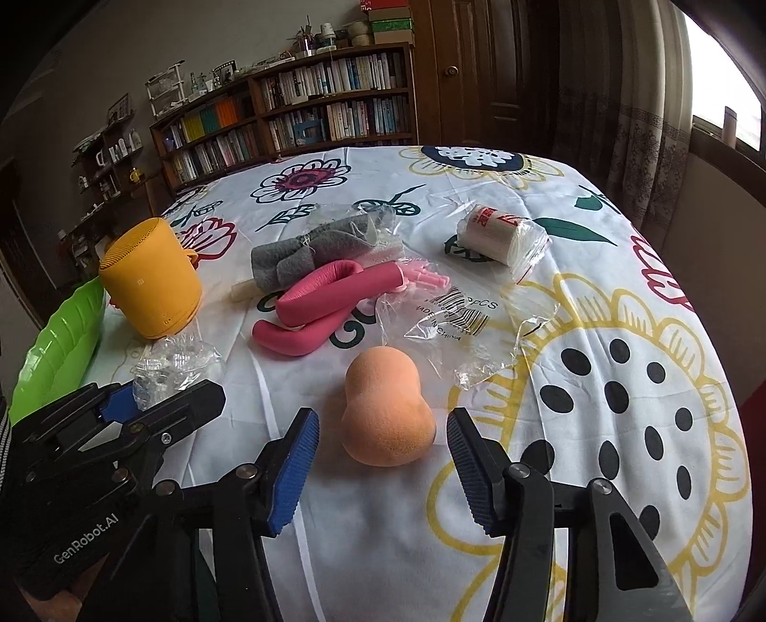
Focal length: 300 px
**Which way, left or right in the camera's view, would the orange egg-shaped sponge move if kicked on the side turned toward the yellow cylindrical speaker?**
Right

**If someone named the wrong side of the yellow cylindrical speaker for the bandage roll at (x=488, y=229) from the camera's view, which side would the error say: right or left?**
Left

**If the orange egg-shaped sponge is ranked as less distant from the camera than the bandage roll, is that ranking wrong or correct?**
Correct

